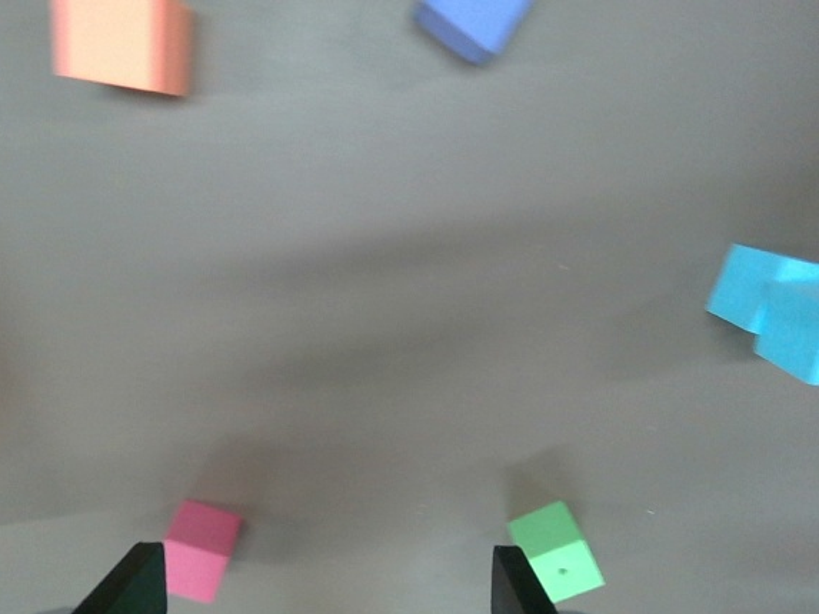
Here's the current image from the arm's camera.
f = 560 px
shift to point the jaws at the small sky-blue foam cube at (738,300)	31.4 centimeters right, 7.6 centimeters up.
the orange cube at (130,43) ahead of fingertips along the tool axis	20.6 centimeters.
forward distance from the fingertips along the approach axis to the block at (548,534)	34.7 centimeters.
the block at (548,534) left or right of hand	Right.
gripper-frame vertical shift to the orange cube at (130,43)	23.9 centimeters up.
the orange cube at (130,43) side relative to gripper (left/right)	Left.
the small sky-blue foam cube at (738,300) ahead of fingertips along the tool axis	29.3 centimeters.
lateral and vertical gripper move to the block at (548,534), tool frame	18.2 centimeters right, 14.5 centimeters down.
